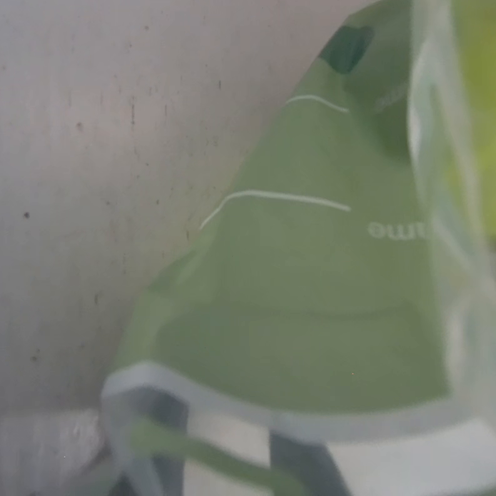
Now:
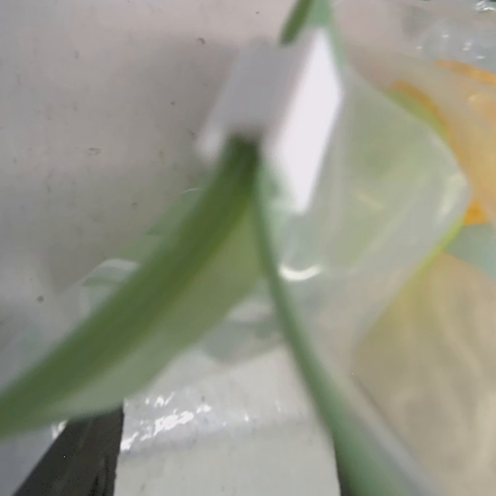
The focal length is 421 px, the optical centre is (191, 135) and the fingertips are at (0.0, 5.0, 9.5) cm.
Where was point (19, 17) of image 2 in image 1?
[168, 41]
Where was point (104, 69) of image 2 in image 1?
[244, 100]
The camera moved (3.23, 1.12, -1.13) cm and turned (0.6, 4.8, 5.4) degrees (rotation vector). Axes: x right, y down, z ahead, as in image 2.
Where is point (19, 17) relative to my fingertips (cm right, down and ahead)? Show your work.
In image 1: (168, 41)
Lens distortion: small
Corrected for the turn = (168, 41) rotated by (-0.6, -4.8, -5.4) degrees = (124, 49)
Parallax in x = 124 − 19 = 105 px
Pixels from centre = 124 − 191 = -67 px
Depth = (focal length × move right − pixels from centre × move ahead) / parallax = (421 × 3.23 − (-67) × (-1.13)) / 105 = (1359.83 − 75.71) / 105 = 1284.12 / 105 = 12.2 cm
Right of the camera ≈ -5.0 cm
Down from the camera ≈ -3.2 cm
Offset = (right, down, depth) − fingertips = (-5.0, -3.2, 12.2) − (0.0, 5.0, 9.5) = (-5.0, -8.2, 2.7) cm
If I closed now, would that point be between the fingertips? no
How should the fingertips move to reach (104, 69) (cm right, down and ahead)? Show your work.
In image 1: (244, 100)
Lens distortion: small
Corrected for the turn = (244, 100) rotated by (-0.6, -4.8, -5.4) degrees = (205, 102)
Parallax in x = 205 − 104 = 101 px
Pixels from centre = 205 − 191 = 14 px
Depth = (focal length × move right − pixels from centre × move ahead) / parallax = (421 × 3.23 − 14 × (-1.13)) / 101 = (1359.83 − (-15.82)) / 101 = 1375.65 / 101 = 13.6 cm
Right of the camera ≈ -2.9 cm
Down from the camera ≈ -2.0 cm
Offset = (right, down, depth) − fingertips = (-2.9, -2.0, 13.6) − (0.0, 5.0, 9.5) = (-2.9, -7.0, 4.1) cm
If I closed now, would that point be between the fingertips? no
